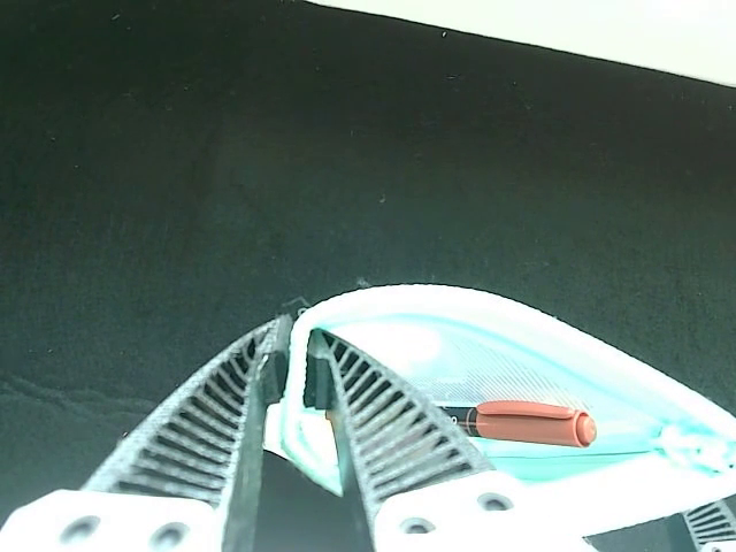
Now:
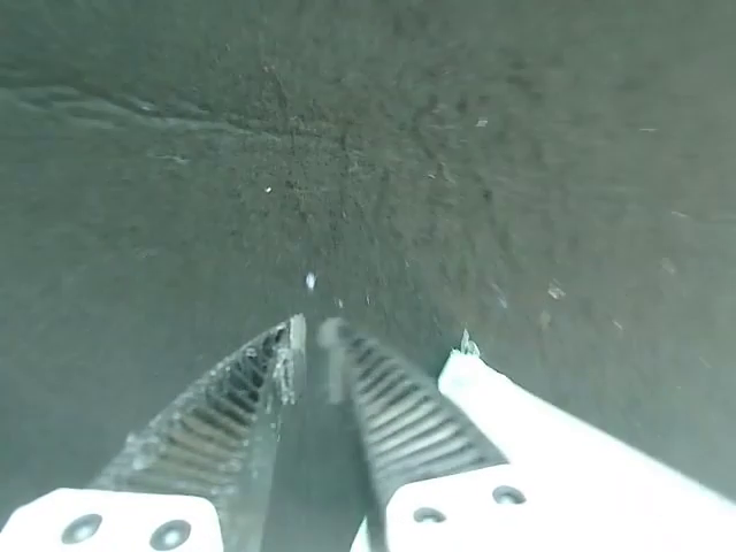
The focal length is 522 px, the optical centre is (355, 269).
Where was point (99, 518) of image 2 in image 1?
on the gripper
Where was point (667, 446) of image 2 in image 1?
out of view
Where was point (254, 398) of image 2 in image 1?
on the gripper
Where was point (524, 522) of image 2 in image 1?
on the gripper
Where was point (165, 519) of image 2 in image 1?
on the gripper
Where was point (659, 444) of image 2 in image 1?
out of view
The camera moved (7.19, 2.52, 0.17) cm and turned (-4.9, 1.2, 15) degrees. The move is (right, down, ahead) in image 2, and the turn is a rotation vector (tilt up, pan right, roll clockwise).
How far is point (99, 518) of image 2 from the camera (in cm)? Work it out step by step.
Match in image 1: it moves with the camera, so can't triangulate
Depth by eye ≈ 7.3 cm
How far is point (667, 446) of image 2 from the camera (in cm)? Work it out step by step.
Match in image 1: out of view, so can't triangulate
Depth by eye ≈ 22.3 cm
